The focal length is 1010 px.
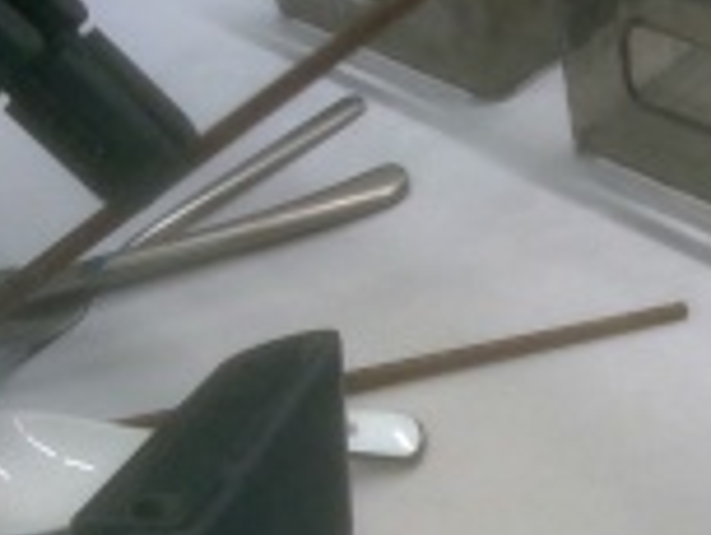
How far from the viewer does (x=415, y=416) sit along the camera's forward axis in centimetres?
28.9

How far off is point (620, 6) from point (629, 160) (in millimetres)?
60

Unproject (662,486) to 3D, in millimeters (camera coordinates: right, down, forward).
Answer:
(78, 56, 248)

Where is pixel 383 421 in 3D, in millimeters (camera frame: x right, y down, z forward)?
(8, 42, 280)

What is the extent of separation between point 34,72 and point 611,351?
165 millimetres

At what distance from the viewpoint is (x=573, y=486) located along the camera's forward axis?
0.257 meters

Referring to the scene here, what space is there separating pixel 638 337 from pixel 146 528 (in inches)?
9.52

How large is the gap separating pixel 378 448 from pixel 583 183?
131mm

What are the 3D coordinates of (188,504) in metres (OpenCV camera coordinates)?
(-0.011, 0.016, 0.069)

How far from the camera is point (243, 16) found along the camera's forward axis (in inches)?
19.80

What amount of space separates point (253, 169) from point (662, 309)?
6.83 inches

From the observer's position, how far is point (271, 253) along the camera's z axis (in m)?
0.363

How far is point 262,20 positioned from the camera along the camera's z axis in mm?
496

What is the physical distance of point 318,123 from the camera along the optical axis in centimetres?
41.5

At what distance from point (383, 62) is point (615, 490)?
245 mm

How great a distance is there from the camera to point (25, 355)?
35.3cm

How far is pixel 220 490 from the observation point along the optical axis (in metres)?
0.070

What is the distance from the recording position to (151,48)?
1.634 ft
